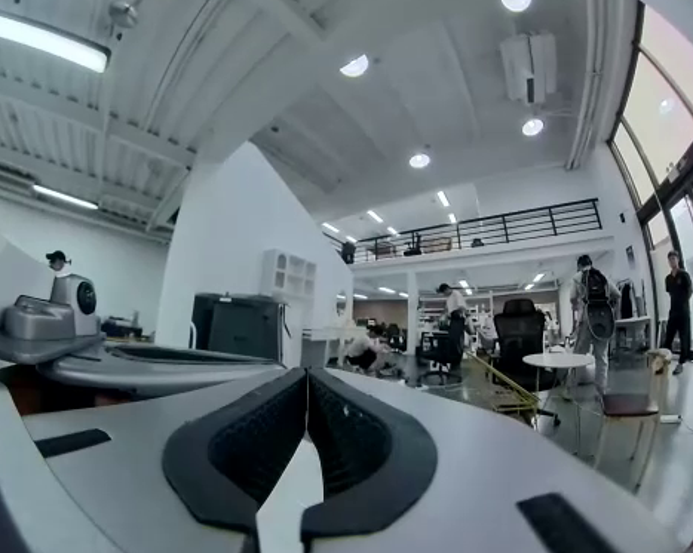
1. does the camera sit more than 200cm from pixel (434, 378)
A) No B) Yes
B
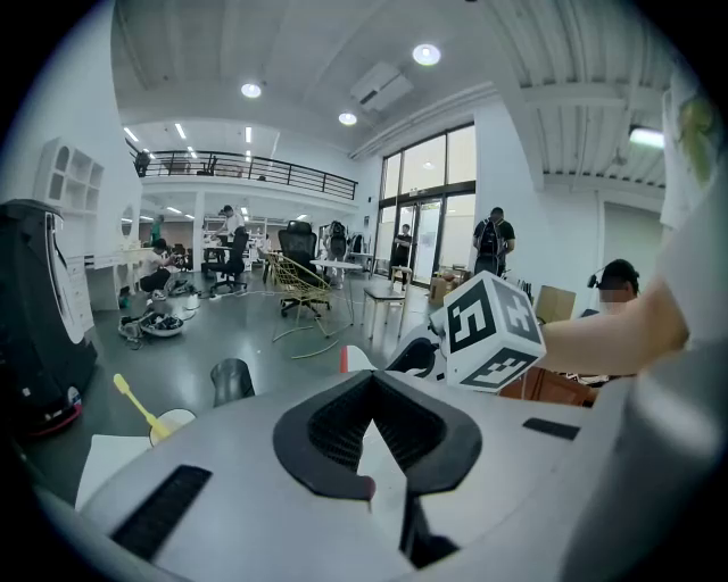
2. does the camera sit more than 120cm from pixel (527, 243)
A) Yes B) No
A
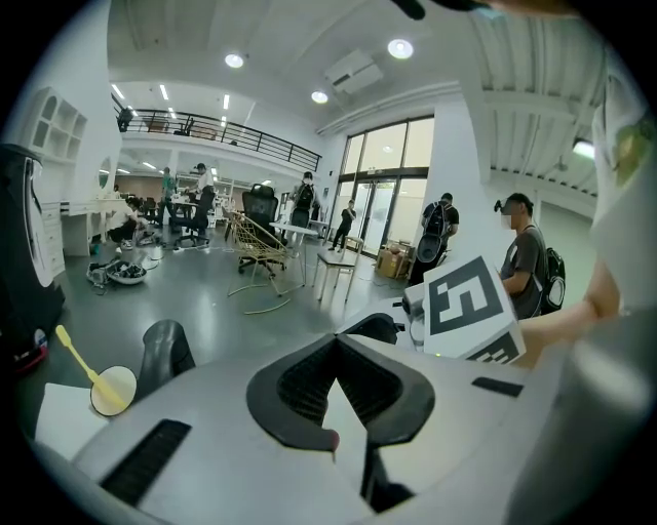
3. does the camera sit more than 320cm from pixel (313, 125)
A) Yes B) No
A
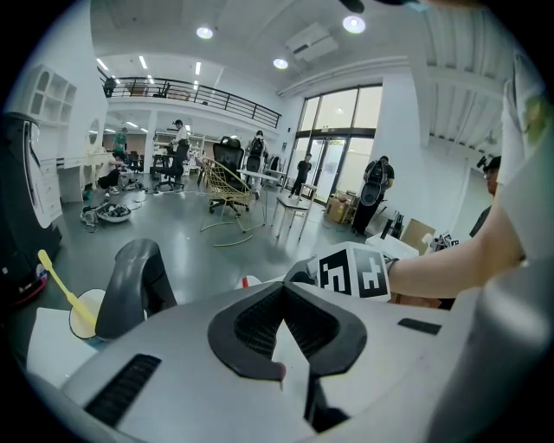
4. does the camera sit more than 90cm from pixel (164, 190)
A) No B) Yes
B
